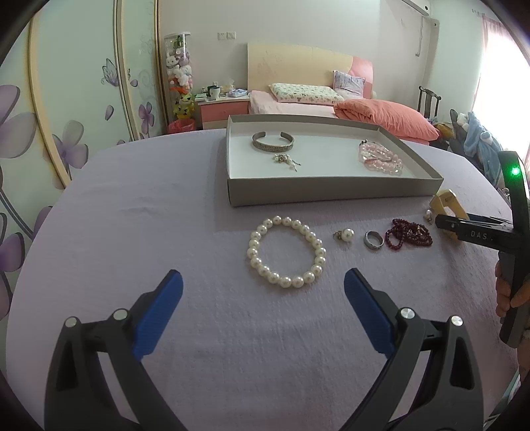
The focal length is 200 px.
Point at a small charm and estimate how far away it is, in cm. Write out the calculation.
Position in the image: (278, 157)
Endpoints: (275, 155), (296, 165)
Size in the image = √((296 − 275)² + (165 − 155)²) = 23 px
Real size ≈ 3.3 cm
Depth = focal length × real size ÷ size in the image = 200 × 3.3 ÷ 23 = 28.7 cm
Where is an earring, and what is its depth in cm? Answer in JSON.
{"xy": [344, 235], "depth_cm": 18.1}
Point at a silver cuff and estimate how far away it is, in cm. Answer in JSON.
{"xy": [265, 147], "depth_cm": 29.6}
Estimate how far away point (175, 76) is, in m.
1.423
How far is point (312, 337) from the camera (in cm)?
12.2
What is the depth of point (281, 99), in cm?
153.7
